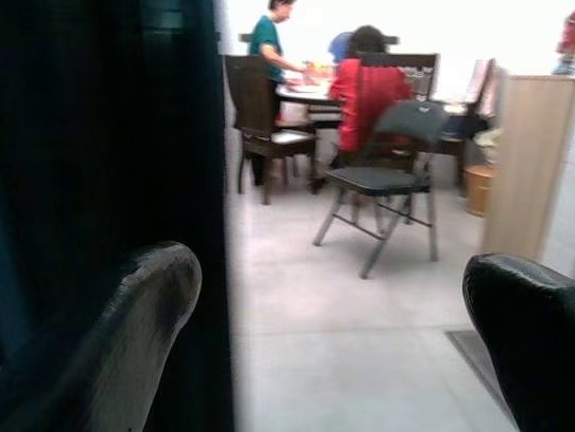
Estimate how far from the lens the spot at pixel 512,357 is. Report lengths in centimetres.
about 8.2 cm
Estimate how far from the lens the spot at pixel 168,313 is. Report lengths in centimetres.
about 8.7 cm
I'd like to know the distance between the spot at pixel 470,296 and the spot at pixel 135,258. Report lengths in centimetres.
about 7.5 cm
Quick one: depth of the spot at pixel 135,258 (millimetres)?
about 82 mm
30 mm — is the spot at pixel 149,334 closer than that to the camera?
nope
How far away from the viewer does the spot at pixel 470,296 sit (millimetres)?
about 99 mm
